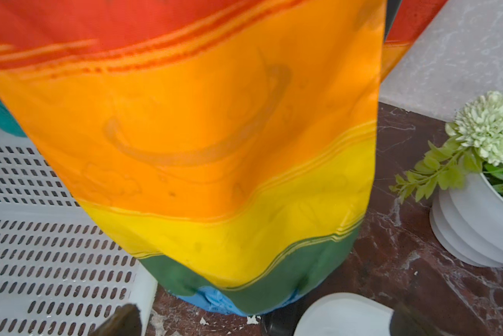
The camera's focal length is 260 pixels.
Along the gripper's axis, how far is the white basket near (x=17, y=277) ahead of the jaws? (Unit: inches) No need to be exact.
5
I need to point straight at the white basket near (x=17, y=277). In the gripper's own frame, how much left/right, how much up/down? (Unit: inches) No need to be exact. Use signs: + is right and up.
[-10, -5]
